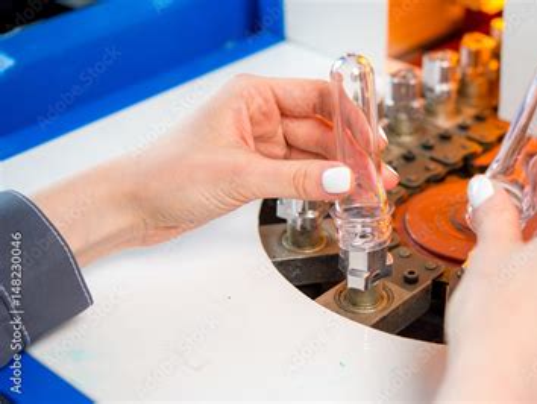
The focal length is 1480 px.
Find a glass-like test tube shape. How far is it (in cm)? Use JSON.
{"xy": [366, 169], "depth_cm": 89.8}
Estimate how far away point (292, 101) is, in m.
0.97
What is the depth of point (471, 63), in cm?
117.0
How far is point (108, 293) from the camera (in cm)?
93.5
